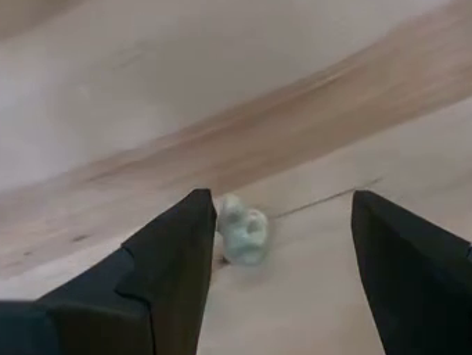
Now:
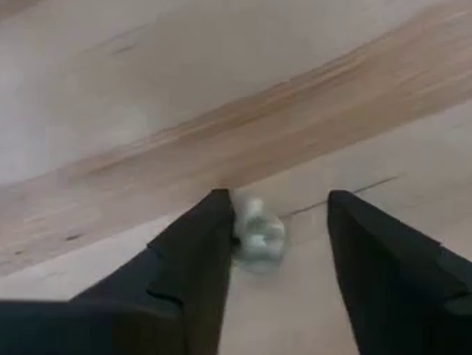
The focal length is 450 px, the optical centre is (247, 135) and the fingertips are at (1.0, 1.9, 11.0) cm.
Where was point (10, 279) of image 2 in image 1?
[21, 278]
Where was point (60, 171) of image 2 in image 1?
[69, 174]
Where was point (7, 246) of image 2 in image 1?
[17, 247]
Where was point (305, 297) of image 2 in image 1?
[295, 291]
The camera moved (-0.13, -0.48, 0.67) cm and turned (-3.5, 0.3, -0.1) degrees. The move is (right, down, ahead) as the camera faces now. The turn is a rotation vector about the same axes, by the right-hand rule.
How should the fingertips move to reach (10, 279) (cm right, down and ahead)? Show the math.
Match in image 1: (21, 278)
Lens distortion: small
Corrected for the turn = (21, 278) rotated by (3.5, -0.3, 0.1) degrees = (22, 248)
Disparity in y = 248 - 279 = -31 px
Pixels from centre = 248 - 135 = 113 px
Depth = (focal length · move down - pixels from centre · move ahead) / disparity = (450 · (-0.48) - 113 · 0.67) / (-31) = (-216 - 75.71) / (-31) = -291.71 / (-31) = 9.4 cm
Right of the camera = (x - centre x) · depth / focal length = (10 - 247) · 9.4 / 450 = -5.0 cm
Down from the camera = (y - centre y) · depth / focal length = (279 - 135) · 9.4 / 450 = 3.0 cm
From the fingertips = (right, down, depth) - fingertips = (-5.0, 3.0, 9.4) - (1.0, 1.9, 11.0) = (-6.0, 1.1, -1.6) cm
Is that point where the fingertips would close? no
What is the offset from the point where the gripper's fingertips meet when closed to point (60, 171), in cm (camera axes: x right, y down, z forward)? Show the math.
Match in image 1: (69, 174)
Lens distortion: small
Corrected for the turn = (69, 174) rotated by (3.5, -0.3, 0.1) degrees = (67, 146)
Disparity in y = 146 - 171 = -25 px
Pixels from centre = 146 - 135 = 11 px
Depth = (focal length · move down - pixels from centre · move ahead) / disparity = (450 · (-0.48) - 11 · 0.67) / (-25) = (-216 - 7.37) / (-25) = -223.37 / (-25) = 8.9 cm
Right of the camera = (x - centre x) · depth / focal length = (60 - 247) · 8.9 / 450 = -3.7 cm
Down from the camera = (y - centre y) · depth / focal length = (171 - 135) · 8.9 / 450 = 0.7 cm
From the fingertips = (right, down, depth) - fingertips = (-3.7, 0.7, 8.9) - (1.0, 1.9, 11.0) = (-4.7, -1.2, -2.1) cm
Is that point where the fingertips would close? no
